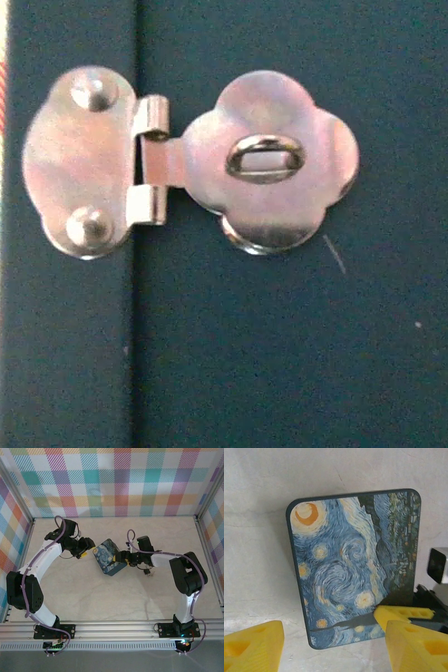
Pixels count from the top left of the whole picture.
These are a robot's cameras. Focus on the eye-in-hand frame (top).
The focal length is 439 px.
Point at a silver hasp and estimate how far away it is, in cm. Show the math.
Position in the image: (269, 164)
Opposite edges: (22, 161), (358, 161)
Span in pixels = 358 - 22 = 336 px
True span ≈ 4.5 cm
Distance from the camera = focal length * true span / span in pixels = 439 * 4.5 / 336 = 5.9 cm
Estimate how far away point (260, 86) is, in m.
0.061
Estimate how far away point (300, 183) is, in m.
0.060
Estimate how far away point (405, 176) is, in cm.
6.3
